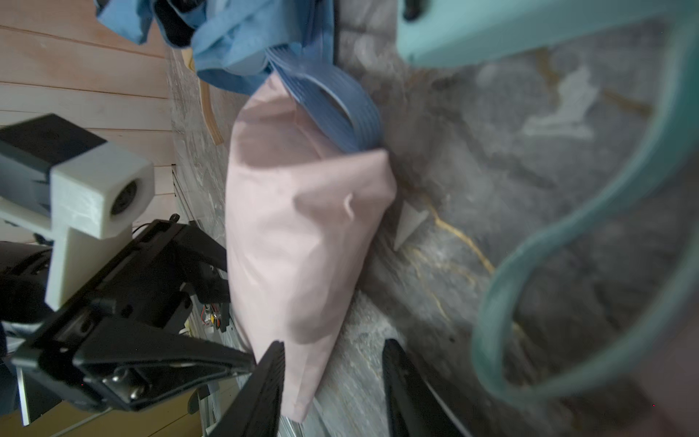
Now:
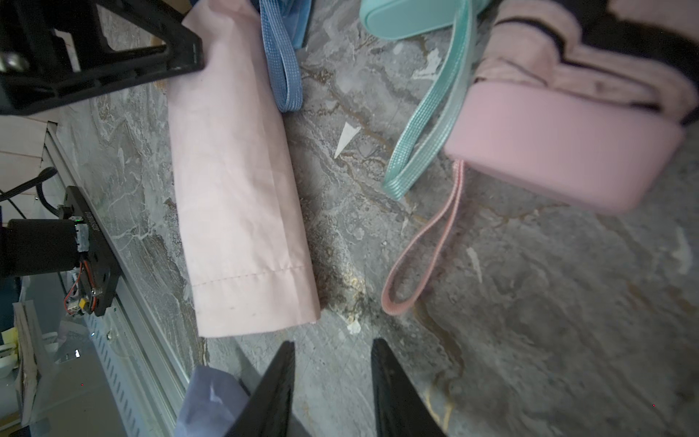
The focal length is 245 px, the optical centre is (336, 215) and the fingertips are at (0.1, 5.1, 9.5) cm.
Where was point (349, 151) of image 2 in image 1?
[414, 245]
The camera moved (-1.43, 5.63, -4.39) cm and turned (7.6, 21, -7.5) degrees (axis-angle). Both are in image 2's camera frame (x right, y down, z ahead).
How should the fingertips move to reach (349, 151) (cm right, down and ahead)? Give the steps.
Same point in image 1: (414, 245)
Lens distortion: small
Without the rotation = (414, 245) rotated by (-7.6, -21, 7.5) degrees = (316, 281)
Shift in y = 281 - 151 = 130 px
Pixels from centre = 281 - 215 = 66 px
Depth = (focal length * move down - pixels from centre * move ahead) / shift = (245 * 5.63 - 66 * (-4.39)) / 130 = (1379.35 - (-289.74)) / 130 = 1669.09 / 130 = 12.8 cm
Right of the camera: about 0.7 cm
Down from the camera: about -3.1 cm
From the fingertips = (right, down, depth) - fingertips = (0.7, -3.1, 12.8) - (0.1, 5.1, 9.5) = (0.6, -8.2, 3.3) cm
Between the fingers? no
